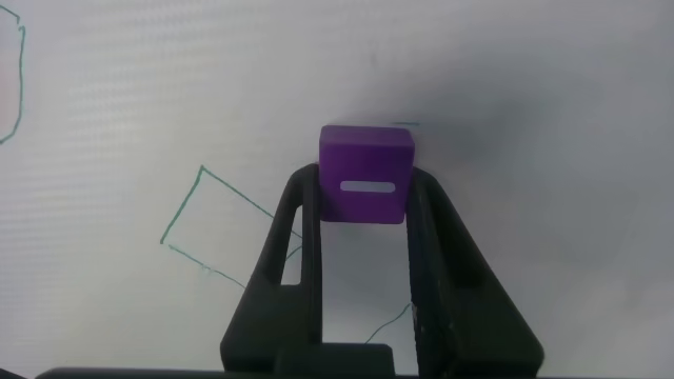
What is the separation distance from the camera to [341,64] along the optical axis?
0.356 feet

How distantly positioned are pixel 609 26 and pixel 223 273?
0.549 feet

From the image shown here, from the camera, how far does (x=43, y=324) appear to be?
0.179 m

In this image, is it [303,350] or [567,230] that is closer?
[303,350]

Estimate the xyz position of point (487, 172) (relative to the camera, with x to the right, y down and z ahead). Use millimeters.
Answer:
(56, -8, 126)

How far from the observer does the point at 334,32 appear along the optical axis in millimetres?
104

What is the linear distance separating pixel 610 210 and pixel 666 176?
2.1 centimetres

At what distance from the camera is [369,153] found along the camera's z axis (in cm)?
10.6

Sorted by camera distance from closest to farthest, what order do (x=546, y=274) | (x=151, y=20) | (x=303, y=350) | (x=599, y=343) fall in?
1. (x=303, y=350)
2. (x=151, y=20)
3. (x=546, y=274)
4. (x=599, y=343)

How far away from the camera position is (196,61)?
0.359 ft

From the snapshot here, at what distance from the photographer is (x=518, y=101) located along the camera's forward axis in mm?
113

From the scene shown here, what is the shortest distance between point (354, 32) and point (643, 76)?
93 mm

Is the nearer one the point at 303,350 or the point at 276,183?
the point at 303,350

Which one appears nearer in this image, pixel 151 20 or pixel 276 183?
pixel 151 20

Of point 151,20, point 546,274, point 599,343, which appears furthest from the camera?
point 599,343

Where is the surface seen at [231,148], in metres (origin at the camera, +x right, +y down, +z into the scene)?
(-0.038, -0.016, 0.124)

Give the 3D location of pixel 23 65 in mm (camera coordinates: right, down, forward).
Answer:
(-102, -42, 112)

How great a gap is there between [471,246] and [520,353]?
0.094ft

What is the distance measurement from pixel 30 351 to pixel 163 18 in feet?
0.675

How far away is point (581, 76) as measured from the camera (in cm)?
10.8

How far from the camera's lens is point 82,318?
17.6 centimetres

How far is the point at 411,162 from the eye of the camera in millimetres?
107

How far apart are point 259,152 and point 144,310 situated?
110mm
